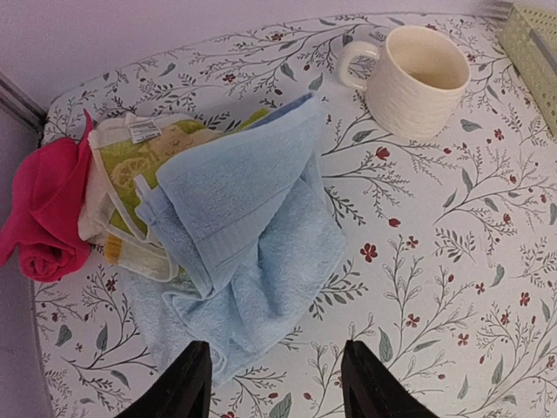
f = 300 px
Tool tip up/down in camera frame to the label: up
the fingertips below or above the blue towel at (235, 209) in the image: below
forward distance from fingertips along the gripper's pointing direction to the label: 210 millimetres
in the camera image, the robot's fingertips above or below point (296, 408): above
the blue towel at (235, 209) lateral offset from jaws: 29 millimetres to the left
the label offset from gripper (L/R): 131 millimetres to the left
